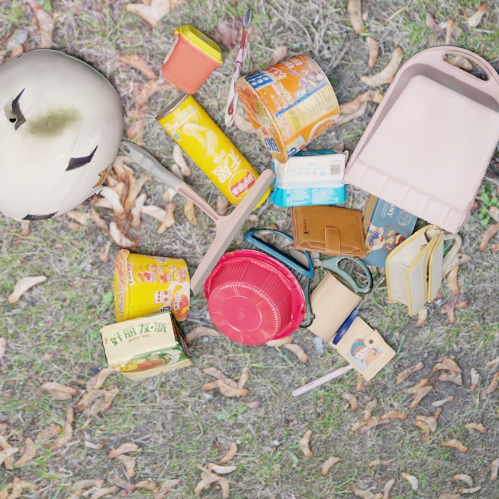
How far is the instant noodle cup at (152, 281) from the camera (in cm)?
107.9
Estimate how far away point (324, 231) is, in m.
1.101
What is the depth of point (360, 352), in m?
1.251
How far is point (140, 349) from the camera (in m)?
1.039
